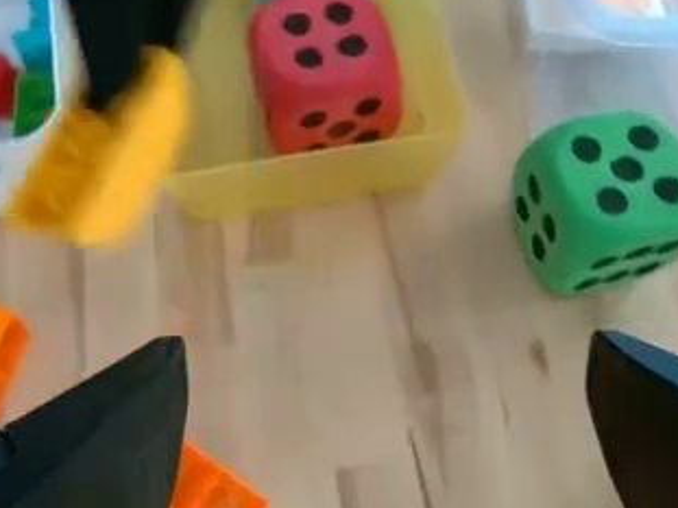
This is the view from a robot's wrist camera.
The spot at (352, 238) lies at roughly 44.3 centimeters from the camera.
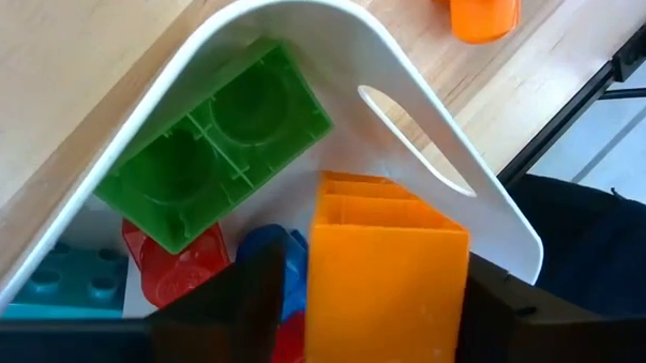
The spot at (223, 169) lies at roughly 10.8 centimeters from the camera.
